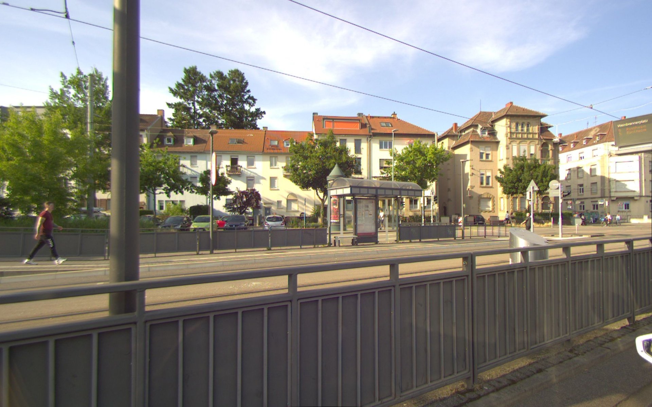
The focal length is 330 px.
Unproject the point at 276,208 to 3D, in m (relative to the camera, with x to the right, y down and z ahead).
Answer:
(-7.45, 0.28, 48.19)

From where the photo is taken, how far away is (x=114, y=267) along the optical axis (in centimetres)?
884

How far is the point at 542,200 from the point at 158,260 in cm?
5792

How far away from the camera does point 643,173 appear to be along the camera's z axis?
59975 mm

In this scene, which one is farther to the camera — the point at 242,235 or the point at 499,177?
the point at 499,177

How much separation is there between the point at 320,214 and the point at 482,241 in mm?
24444

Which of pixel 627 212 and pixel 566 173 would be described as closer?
pixel 627 212

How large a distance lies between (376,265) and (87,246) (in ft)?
30.6

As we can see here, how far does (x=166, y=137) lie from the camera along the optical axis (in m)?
48.7

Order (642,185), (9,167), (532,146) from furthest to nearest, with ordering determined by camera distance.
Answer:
(642,185) > (532,146) > (9,167)

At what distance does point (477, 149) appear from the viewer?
51850 millimetres

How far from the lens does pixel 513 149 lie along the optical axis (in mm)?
50199

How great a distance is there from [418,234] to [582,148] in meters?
67.6

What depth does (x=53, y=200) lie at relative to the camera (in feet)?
63.3

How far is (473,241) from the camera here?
16413 mm

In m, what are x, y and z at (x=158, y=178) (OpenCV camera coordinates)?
(-11.25, -1.75, 22.13)

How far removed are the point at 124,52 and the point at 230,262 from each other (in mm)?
9484

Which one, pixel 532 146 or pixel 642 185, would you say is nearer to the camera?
pixel 532 146

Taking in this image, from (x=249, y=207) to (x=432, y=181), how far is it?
2675 cm

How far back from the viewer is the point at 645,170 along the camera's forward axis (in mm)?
60448

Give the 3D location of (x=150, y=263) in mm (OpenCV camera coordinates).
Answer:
(-4949, 1531, 9301)

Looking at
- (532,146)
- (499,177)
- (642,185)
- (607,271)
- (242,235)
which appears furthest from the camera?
(642,185)

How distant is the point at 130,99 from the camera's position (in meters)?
1.50
